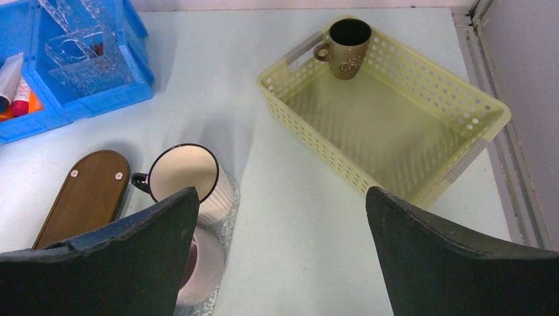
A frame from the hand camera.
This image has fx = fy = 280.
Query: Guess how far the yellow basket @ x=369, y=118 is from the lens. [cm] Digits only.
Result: 47.1
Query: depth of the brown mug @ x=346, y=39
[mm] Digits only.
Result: 478
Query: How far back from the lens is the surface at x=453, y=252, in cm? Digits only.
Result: 7.3
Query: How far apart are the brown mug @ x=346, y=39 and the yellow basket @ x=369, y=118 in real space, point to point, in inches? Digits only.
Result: 5.5
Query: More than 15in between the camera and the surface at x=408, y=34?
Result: Yes
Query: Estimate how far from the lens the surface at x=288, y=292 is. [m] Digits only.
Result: 0.368
